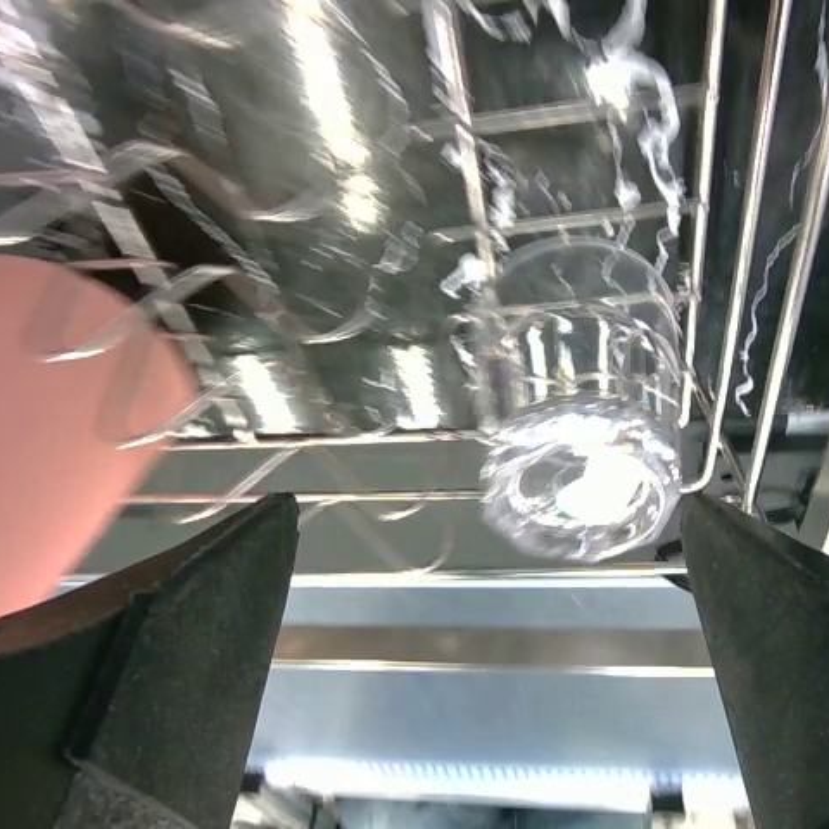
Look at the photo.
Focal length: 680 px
Right now, the pink tumbler at [23, 432] is 14.1 cm from the gripper tips.
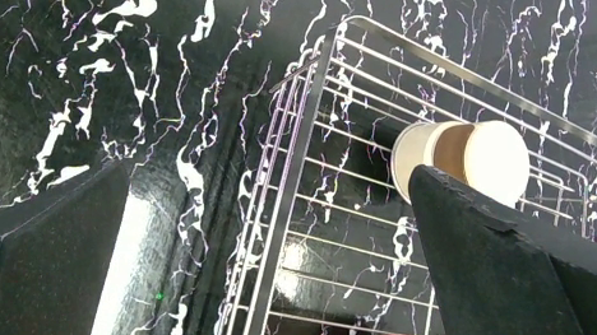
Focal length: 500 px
Right now, the cream cup at [462, 161] is 25.6 cm from the gripper tips.
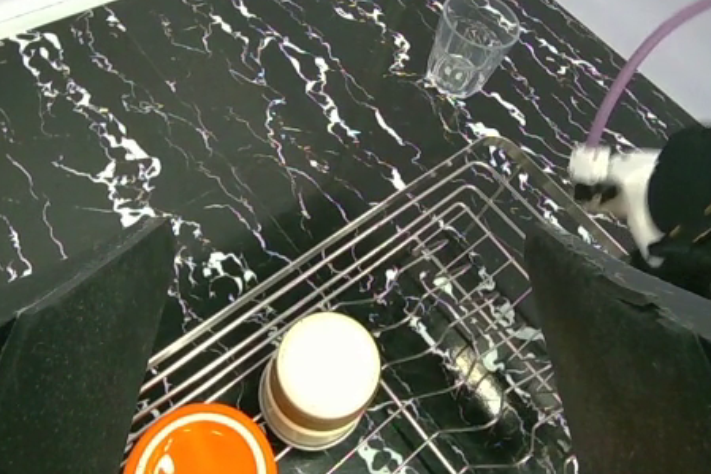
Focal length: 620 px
Right now, the cream cup at [322, 379] is 25.1 cm from the gripper tips.
